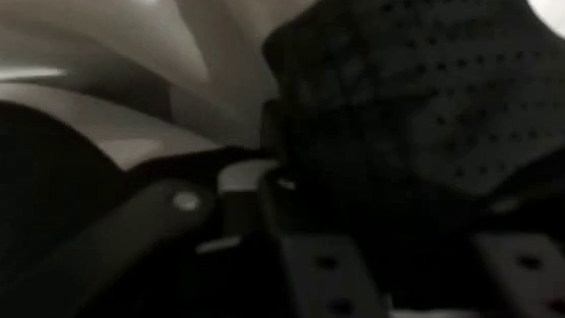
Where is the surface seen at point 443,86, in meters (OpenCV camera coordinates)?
(0.027, -0.012, 0.128)

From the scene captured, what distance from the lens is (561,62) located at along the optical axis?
13.6cm

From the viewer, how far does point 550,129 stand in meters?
0.127

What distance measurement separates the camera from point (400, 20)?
0.136m

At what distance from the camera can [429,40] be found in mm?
134

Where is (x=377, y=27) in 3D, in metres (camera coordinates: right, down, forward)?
(0.017, -0.024, 0.135)

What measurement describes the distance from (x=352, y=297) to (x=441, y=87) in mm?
48

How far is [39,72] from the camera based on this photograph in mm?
201

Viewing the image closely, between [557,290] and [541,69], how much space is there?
49 millimetres

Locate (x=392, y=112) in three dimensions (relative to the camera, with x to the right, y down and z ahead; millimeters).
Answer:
(18, -8, 125)

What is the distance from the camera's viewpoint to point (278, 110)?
0.142 m

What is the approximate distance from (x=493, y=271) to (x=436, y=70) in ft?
0.134

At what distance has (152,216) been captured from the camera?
0.116 m

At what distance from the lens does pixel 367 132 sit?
12.4 centimetres

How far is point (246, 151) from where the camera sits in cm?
15.2
